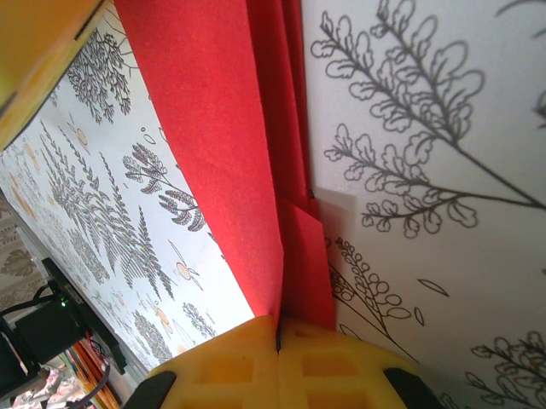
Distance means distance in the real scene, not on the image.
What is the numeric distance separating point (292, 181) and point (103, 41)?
0.073 metres

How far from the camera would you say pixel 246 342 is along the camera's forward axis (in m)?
0.074

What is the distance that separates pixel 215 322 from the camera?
0.429 feet

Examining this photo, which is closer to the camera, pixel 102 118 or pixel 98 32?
pixel 98 32

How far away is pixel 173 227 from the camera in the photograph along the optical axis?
11.7 centimetres

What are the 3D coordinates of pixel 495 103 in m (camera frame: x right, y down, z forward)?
(0.025, -0.012, 0.038)

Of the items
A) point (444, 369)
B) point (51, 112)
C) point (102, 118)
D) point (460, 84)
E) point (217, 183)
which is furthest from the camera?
point (51, 112)

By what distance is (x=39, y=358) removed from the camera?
1.256 ft

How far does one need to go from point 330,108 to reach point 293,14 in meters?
0.015

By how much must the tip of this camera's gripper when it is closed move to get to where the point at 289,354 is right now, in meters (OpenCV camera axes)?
(0.002, -0.005, -0.025)

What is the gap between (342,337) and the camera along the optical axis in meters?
0.076

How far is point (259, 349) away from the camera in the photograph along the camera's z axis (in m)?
0.071

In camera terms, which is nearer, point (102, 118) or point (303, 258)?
point (303, 258)

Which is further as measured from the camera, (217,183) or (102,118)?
(102,118)

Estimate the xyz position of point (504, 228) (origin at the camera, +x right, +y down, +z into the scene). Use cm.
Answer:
(3.0, 0.3, 4.3)

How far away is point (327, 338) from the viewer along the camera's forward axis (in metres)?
0.075

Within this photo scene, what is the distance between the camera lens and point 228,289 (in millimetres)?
109

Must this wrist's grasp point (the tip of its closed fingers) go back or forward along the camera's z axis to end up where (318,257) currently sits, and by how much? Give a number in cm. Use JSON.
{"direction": "back", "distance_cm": 2.4}

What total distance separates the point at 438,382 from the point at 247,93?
6.6 cm

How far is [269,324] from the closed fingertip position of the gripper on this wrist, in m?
0.011

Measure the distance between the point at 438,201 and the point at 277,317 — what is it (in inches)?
2.02

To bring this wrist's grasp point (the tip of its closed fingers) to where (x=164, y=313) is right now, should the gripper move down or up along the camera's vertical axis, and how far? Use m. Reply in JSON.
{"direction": "down", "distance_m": 0.023}

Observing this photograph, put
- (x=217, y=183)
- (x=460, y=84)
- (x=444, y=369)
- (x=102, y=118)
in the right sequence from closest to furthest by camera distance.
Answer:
(x=460, y=84) < (x=444, y=369) < (x=217, y=183) < (x=102, y=118)

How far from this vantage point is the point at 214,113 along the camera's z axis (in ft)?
0.229

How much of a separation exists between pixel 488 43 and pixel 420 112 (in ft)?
0.034

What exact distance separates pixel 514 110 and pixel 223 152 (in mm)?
53

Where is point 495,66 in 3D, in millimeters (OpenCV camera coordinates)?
(25, -15, 37)
